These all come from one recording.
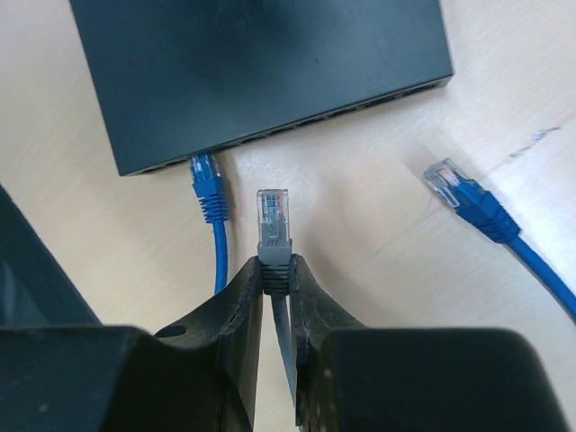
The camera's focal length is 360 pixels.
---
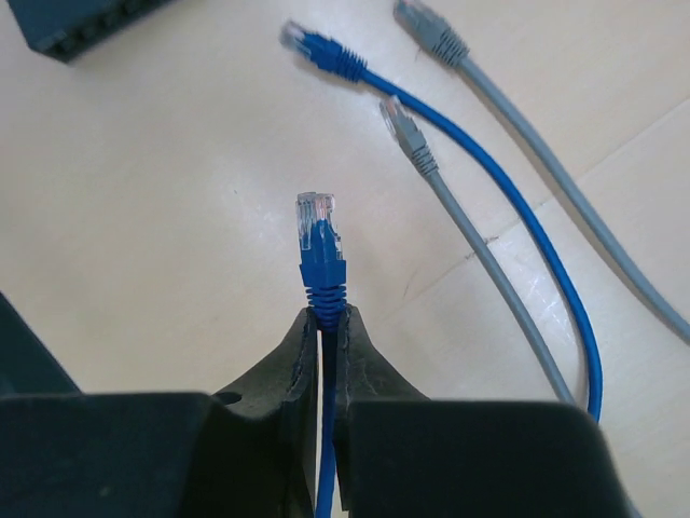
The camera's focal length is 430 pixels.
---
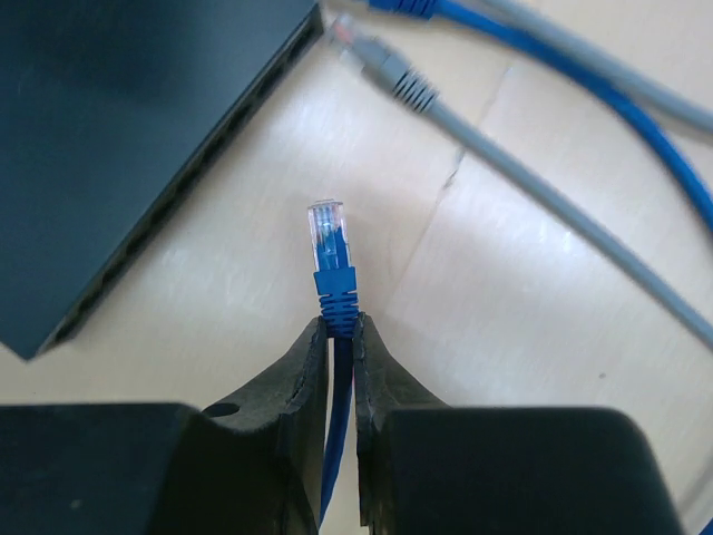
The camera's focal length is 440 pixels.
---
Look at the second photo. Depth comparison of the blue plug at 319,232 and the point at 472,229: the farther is the point at 472,229.
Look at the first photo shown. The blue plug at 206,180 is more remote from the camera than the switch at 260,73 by 0.025m.
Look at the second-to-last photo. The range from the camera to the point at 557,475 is 0.031m.
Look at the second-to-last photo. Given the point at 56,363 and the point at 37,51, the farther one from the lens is the point at 56,363.
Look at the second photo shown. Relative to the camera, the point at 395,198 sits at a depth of 0.227m.
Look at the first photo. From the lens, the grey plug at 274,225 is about 0.140m away.
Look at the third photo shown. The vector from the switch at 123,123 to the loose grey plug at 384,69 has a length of 0.092m.
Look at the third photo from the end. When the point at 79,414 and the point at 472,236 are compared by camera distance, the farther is the point at 472,236.
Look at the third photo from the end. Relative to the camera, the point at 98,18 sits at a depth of 0.177m.
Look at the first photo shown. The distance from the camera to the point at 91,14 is 0.178m.
